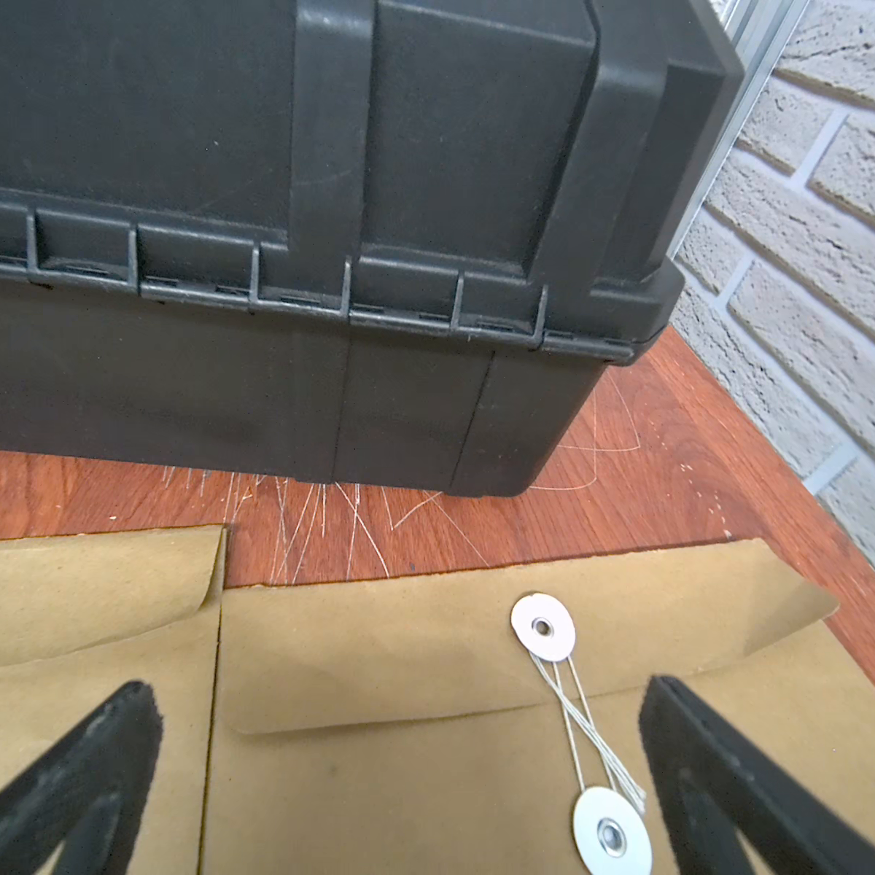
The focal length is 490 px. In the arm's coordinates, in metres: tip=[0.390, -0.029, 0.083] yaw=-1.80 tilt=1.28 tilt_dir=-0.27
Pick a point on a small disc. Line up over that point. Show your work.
Small disc: at (542, 621)
Spot straight below the gripper: (371, 797)
Gap right in the picture ≈ 0.064 m
Gap up in the picture ≈ 0.057 m
Picture right, in the arm's axes = (cos(yaw), sin(yaw)) = (cos(-1.80), sin(-1.80)) = (-0.227, -0.974)
Picture up, in the arm's axes = (-sin(yaw), cos(yaw)) = (0.974, -0.227)
Move = gap right · picture right + gap up · picture up = 0.064 · (-0.227, -0.974) + 0.057 · (0.974, -0.227) = (0.041, -0.075) m
New position = tip + move = (0.390, -0.029) + (0.041, -0.075) = (0.431, -0.104) m
Distance to move = √(0.041² + (-0.075)²) = 0.085 m
Lined up to begin with (within 0.02 m)? 0.085 ≥ 0.02, so no
